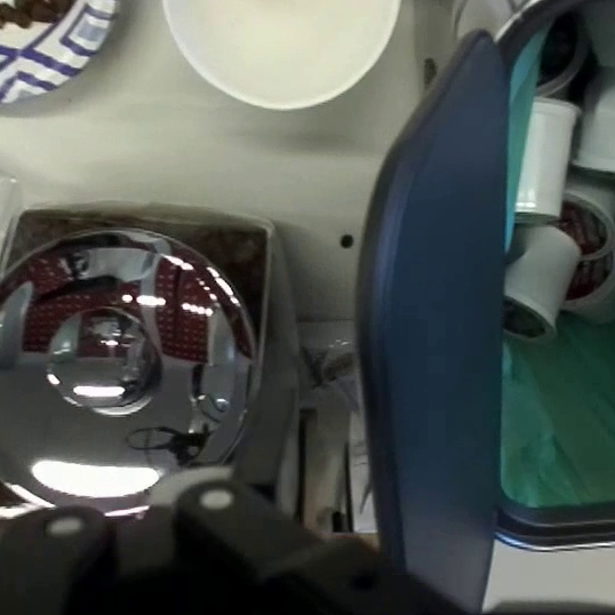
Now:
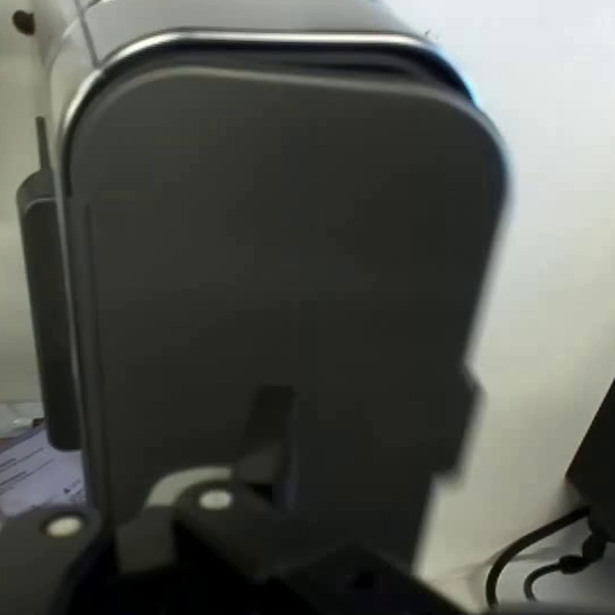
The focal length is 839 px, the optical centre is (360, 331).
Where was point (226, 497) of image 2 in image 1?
on the gripper
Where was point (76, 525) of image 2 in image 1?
on the gripper
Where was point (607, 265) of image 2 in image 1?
out of view
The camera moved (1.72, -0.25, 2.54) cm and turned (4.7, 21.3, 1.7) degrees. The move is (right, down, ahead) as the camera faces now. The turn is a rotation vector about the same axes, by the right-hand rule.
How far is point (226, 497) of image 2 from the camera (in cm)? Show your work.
Same point in image 1: it moves with the camera, so can't triangulate
Depth ≈ 11.5 cm
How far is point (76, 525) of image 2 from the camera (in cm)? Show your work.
Same point in image 1: it moves with the camera, so can't triangulate
Depth ≈ 10.7 cm
